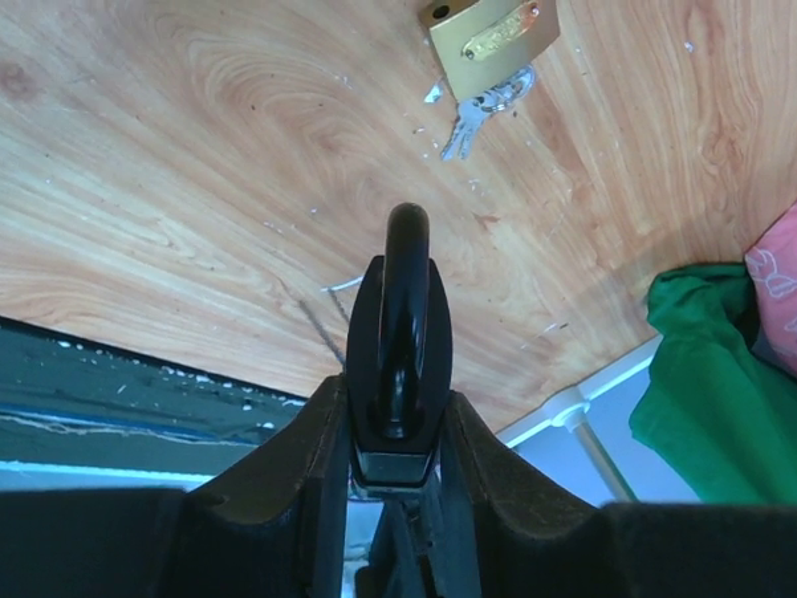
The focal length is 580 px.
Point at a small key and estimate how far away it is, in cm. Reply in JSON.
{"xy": [496, 98], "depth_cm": 28.7}
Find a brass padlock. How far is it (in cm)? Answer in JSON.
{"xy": [490, 33], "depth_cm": 24.2}
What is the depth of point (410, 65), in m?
0.259
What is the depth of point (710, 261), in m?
0.592
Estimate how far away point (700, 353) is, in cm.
50.3
